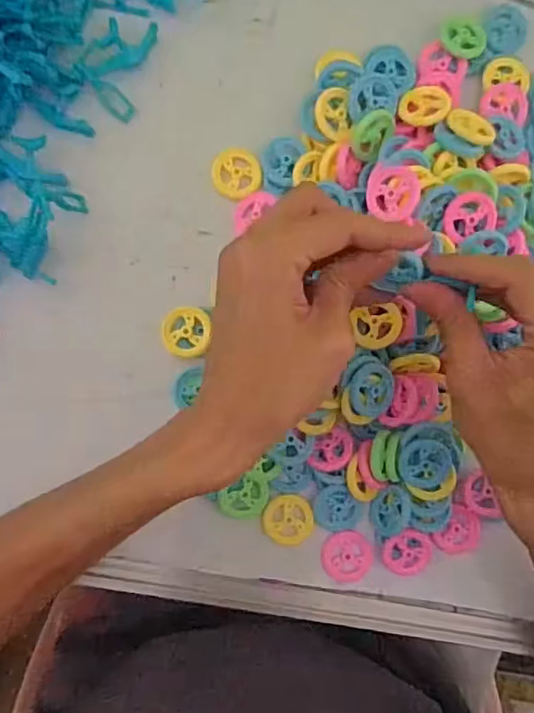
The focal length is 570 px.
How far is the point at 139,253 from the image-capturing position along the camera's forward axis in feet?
1.147

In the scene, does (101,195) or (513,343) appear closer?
(513,343)

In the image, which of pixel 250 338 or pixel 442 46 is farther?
pixel 442 46

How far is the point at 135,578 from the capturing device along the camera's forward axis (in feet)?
1.051

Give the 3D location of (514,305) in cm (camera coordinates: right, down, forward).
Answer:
(10.5, -2.1, 24.2)

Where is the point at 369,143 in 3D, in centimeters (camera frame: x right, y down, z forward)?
(6.1, -12.3, 34.5)

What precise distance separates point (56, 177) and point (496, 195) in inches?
9.75

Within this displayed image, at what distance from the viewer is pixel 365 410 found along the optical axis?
315 millimetres

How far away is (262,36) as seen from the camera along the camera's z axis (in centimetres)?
36.8

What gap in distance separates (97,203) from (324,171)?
13.4 cm

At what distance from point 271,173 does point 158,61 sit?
9.4 centimetres

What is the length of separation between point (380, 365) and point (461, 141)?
138 mm

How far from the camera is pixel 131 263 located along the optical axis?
1.145 feet

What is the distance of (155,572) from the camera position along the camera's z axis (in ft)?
1.064

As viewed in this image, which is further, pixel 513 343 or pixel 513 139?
pixel 513 139

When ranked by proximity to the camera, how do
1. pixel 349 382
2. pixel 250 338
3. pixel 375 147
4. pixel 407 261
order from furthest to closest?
pixel 375 147, pixel 349 382, pixel 407 261, pixel 250 338

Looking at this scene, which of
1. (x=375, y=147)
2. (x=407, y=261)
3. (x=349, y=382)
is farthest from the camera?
(x=375, y=147)

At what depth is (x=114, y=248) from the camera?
13.70 inches

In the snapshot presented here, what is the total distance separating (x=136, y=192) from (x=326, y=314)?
167 mm

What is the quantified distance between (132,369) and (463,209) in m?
0.213

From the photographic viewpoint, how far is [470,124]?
33.9cm

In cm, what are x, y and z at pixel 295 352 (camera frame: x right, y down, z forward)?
(1.2, -0.1, 23.4)

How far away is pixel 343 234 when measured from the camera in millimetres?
240
